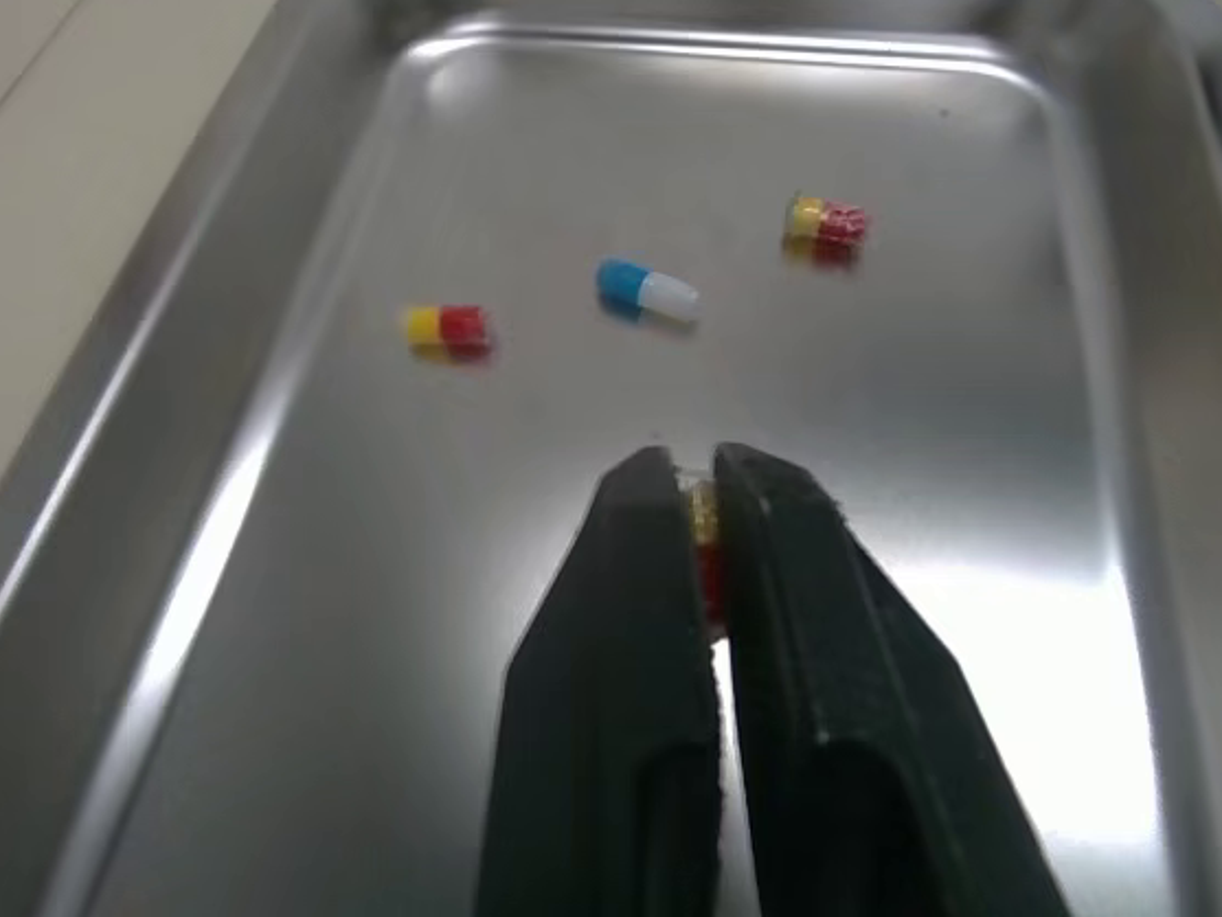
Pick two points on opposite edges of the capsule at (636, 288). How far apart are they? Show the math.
True size ≈ 2.1 cm
Edge pixels: (598, 275), (696, 308)
Size in pixels = sqrt((696 - 598)^2 + (308 - 275)^2) = 103 px
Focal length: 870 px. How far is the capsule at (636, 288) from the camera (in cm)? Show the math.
Distance from the camera = focal length * true size / size in pixels = 870 * 2.1 / 103 = 17.7 cm
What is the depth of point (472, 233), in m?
0.19
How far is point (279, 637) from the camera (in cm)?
14.6
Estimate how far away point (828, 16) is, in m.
0.21
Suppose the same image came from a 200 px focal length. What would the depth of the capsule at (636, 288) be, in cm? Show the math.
Distance from the camera = focal length * true size / size in pixels = 200 * 2.1 / 103 = 4.1 cm
